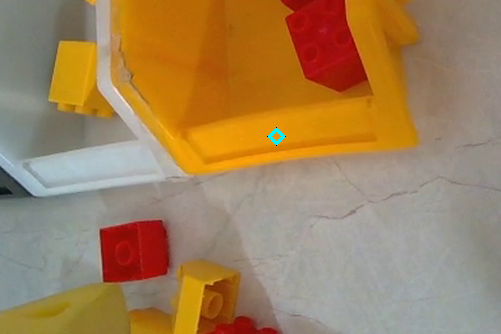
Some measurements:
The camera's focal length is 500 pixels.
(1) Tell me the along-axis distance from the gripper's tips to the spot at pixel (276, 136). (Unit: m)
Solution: 0.131 m
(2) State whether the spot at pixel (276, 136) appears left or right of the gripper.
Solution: left
